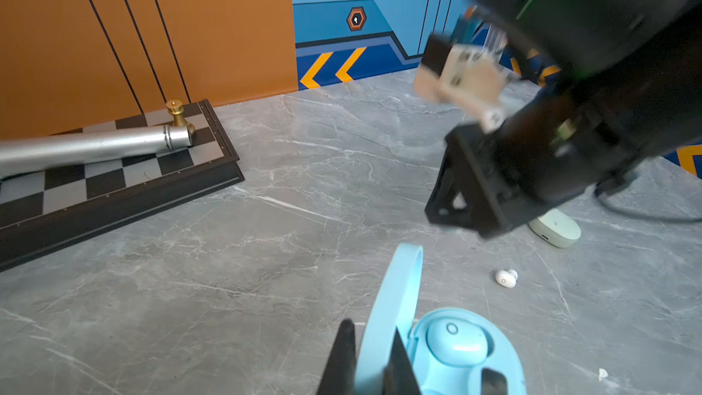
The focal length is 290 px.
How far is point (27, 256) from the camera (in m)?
0.296
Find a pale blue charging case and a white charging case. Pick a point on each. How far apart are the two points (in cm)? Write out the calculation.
Pale blue charging case: pixel (462, 355), depth ≈ 10.3 cm
White charging case: pixel (554, 226), depth ≈ 37.3 cm
Offset in the image plane ≈ 20.6 cm
Depth offset = 37.3 - 10.3 = 27.0 cm
Distance = √(offset in the image plane² + depth offset²) = √(20.6² + 27.0²) = 34.0 cm
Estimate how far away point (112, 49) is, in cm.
42.2
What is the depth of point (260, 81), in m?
0.566
